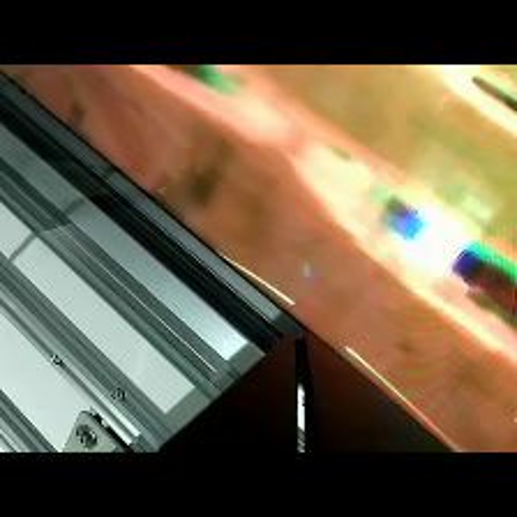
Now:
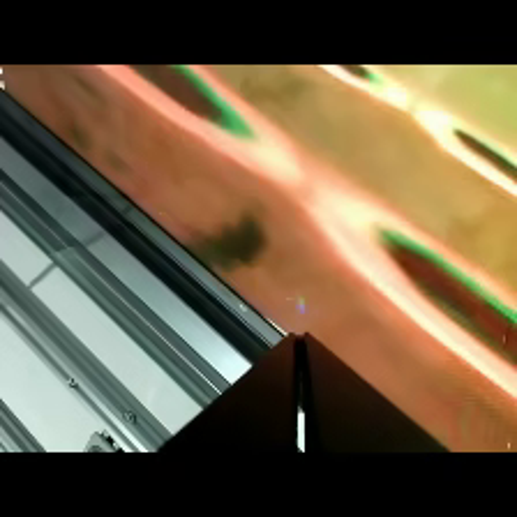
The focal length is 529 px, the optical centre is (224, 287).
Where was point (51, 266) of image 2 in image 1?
[32, 237]
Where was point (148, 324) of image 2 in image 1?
[134, 295]
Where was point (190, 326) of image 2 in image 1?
[177, 296]
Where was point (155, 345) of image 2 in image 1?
[142, 317]
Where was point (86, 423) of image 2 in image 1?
[73, 401]
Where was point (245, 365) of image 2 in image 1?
[236, 337]
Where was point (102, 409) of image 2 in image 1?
[89, 386]
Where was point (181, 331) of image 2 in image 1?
[168, 302]
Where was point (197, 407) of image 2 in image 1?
[186, 382]
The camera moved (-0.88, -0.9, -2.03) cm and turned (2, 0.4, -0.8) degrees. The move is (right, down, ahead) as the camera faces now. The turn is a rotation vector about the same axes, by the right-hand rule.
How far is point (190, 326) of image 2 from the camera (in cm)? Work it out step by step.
In image 1: (177, 296)
Lens distortion: small
Corrected for the turn = (177, 296) rotated by (-2, -0.4, 0.8) degrees = (173, 314)
Disparity in x = 173 - 190 = -17 px
Pixels from centre = 173 - 224 = -51 px
Depth = (focal length * move right - pixels from centre * move ahead) / disparity = (529 * (-0.88) - (-51) * (-2.03)) / (-17) = (-465.52 - 103.53) / (-17) = -569.05 / (-17) = 33.5 cm
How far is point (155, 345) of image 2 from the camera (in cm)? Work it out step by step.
In image 1: (142, 317)
Lens distortion: small
Corrected for the turn = (142, 317) rotated by (-2, -0.4, 0.8) degrees = (137, 334)
Disparity in x = 137 - 155 = -18 px
Pixels from centre = 137 - 224 = -87 px
Depth = (focal length * move right - pixels from centre * move ahead) / disparity = (529 * (-0.88) - (-87) * (-2.03)) / (-18) = (-465.52 - 176.61) / (-18) = -642.13 / (-18) = 35.7 cm
